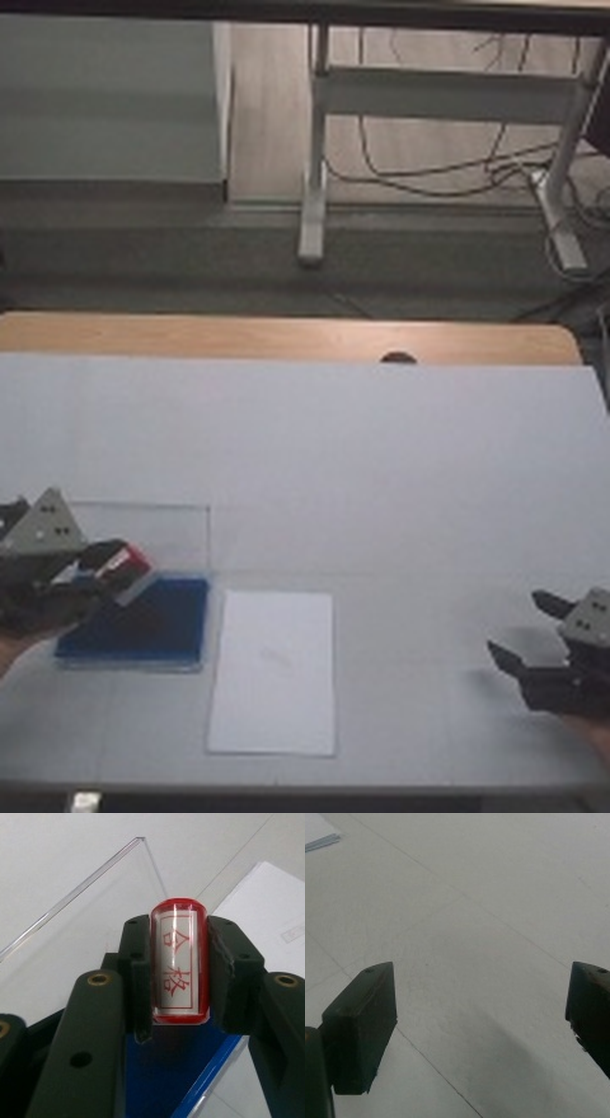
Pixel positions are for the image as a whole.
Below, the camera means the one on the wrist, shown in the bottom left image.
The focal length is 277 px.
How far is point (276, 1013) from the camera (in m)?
0.069
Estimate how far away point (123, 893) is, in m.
0.264
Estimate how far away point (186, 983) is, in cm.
10.3
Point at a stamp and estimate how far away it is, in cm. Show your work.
Pixel: (178, 962)
Edges: (179, 898), (179, 1024)
Size in pixels = 1024 - 898 = 126 px
Real size ≈ 4.8 cm
Distance = focal length × real size / size in pixels = 277 × 4.8 / 126 = 10.6 cm
